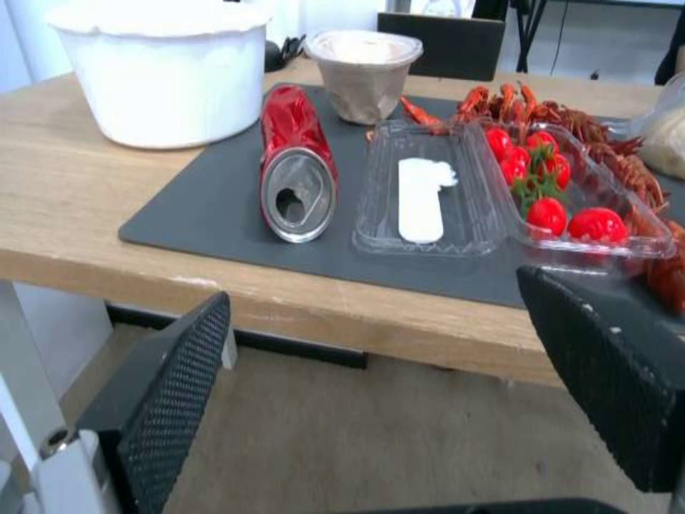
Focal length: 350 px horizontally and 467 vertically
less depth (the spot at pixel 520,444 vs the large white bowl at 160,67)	the large white bowl at 160,67
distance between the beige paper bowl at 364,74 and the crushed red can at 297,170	0.18 meters
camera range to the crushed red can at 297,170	0.24 meters
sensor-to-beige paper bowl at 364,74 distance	0.38 meters
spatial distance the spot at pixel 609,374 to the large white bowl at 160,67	0.37 meters
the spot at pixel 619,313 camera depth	0.08 meters
